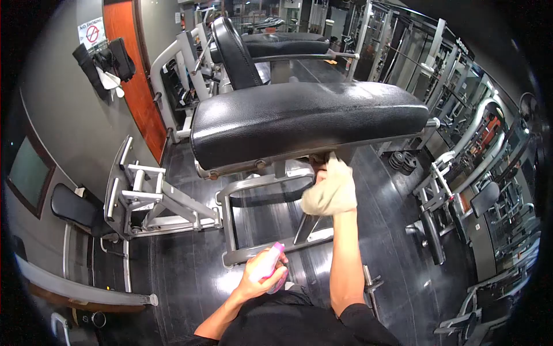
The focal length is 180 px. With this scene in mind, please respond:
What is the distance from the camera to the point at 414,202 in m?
1.804

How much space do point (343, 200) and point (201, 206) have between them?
1087 mm

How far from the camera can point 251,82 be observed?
40.0 cm

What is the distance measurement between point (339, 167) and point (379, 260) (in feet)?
5.205

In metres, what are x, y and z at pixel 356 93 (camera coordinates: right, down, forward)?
(0.149, -0.155, 0.278)

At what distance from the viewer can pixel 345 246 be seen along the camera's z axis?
33.6cm

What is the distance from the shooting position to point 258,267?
0.957 ft

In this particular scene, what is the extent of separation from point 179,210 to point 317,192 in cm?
115.2

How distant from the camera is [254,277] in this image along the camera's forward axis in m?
0.291

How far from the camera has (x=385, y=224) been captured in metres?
1.589

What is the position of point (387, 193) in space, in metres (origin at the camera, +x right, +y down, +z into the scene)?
(1.385, 0.199, 1.875)

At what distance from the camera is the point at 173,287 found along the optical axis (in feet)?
3.622

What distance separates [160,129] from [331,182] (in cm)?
204.7

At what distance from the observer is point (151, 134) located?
5.394 ft

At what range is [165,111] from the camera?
5.301 feet

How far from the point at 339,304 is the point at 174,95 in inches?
98.78

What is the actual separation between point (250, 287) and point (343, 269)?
202 millimetres

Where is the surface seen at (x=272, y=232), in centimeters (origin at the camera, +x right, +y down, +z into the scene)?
(-3.3, 47.2, 147.3)
